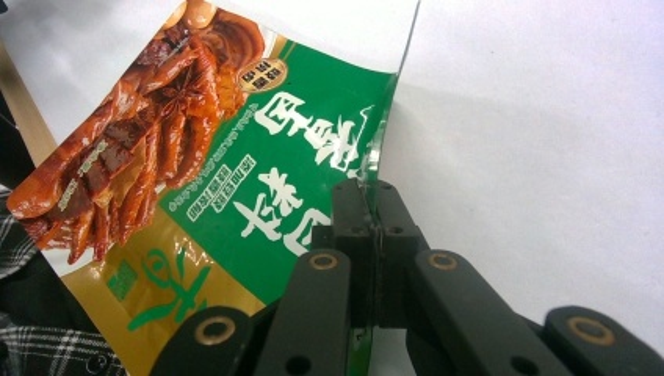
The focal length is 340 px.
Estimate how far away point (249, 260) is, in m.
0.134
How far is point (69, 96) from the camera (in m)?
0.225
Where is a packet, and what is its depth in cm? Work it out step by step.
Location: (176, 196)
Opposite edges: (86, 311), (319, 51)
Apparent size = sqrt((319 - 86)**2 + (311 - 51)**2) = 349 px
Real size ~ 16.2 cm
Depth = focal length * real size / apparent size = 340 * 16.2 / 349 = 15.8 cm
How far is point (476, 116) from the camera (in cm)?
13.9
